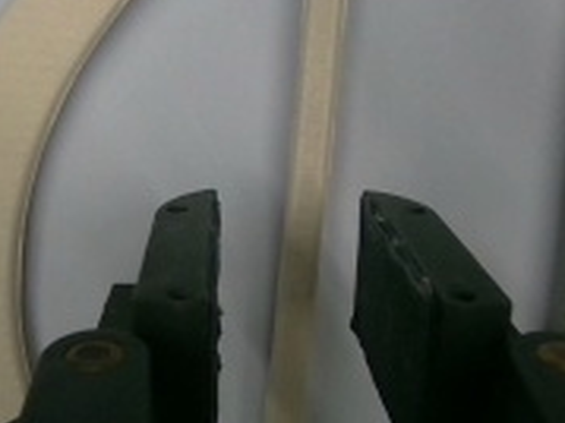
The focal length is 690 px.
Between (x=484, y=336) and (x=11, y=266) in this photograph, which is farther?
(x=11, y=266)

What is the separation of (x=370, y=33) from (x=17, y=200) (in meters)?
0.07

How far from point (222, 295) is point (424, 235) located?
5.1cm

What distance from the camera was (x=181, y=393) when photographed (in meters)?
0.07

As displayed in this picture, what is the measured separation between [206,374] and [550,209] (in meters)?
0.08

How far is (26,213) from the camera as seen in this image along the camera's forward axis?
0.12 m

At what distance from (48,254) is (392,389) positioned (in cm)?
7.1

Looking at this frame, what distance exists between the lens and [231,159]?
124 millimetres

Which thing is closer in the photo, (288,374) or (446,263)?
(446,263)

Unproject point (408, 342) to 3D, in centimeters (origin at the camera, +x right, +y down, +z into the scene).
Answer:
(1.4, 1.5, 7.8)

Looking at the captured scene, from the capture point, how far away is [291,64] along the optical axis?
0.12 meters

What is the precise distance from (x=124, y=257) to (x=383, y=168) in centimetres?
5.0

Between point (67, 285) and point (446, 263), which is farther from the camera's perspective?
point (67, 285)

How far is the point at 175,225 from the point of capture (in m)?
0.09

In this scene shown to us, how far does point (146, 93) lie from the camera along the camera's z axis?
0.12 m

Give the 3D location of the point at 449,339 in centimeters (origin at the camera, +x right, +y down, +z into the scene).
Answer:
(1.7, 1.3, 7.2)

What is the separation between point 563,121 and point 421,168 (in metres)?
0.03

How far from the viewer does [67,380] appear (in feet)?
0.21

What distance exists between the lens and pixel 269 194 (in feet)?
0.41

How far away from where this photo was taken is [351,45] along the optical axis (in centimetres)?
12.4

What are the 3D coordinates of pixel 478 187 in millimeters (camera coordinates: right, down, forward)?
(35, -4, 128)
